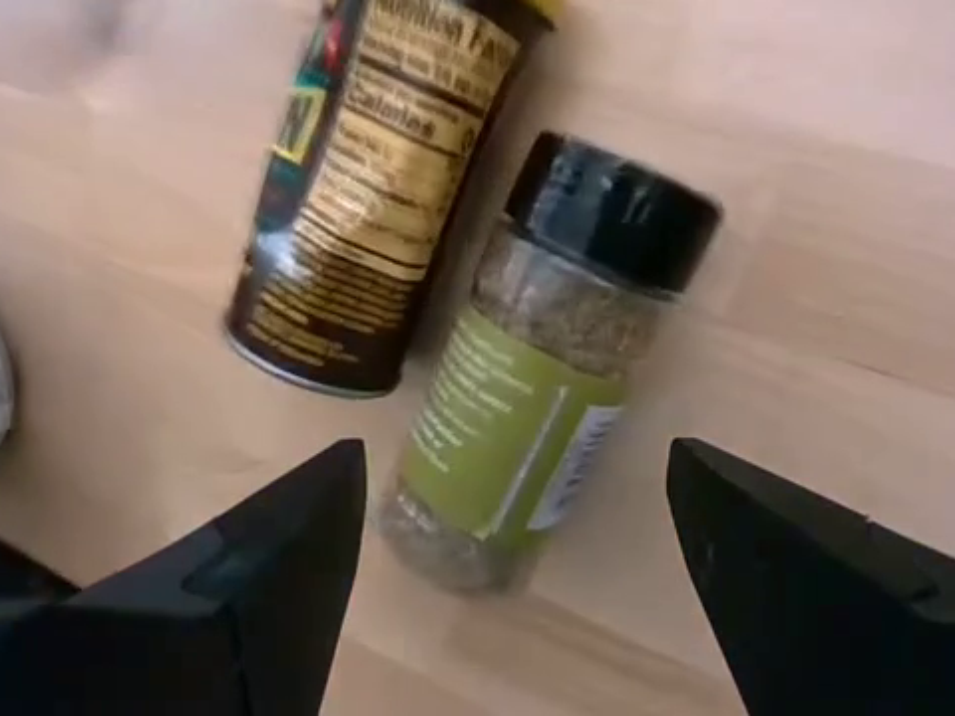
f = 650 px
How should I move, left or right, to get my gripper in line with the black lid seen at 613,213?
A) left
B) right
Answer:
B
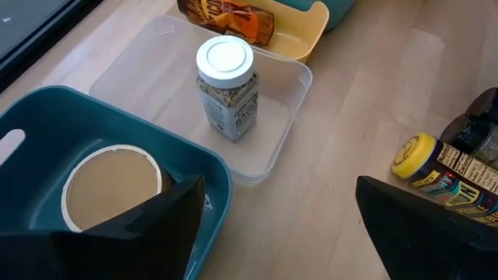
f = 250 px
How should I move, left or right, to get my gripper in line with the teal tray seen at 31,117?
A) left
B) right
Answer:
A
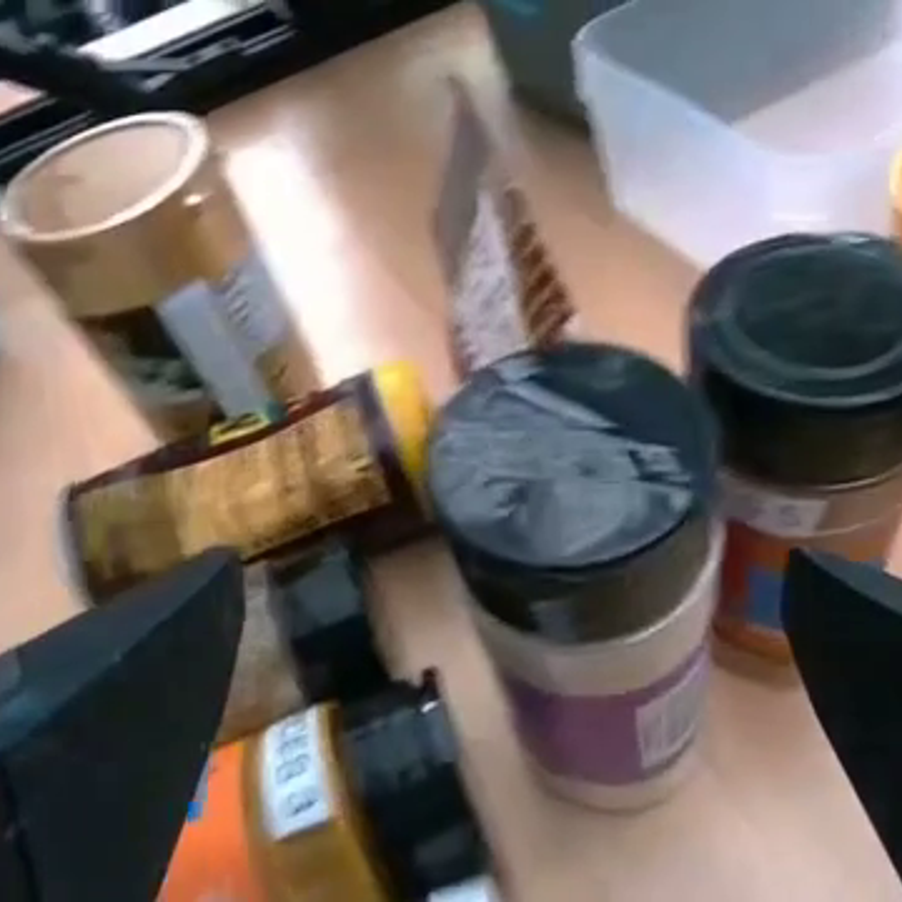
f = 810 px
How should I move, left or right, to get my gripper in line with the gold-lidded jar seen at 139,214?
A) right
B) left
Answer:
B
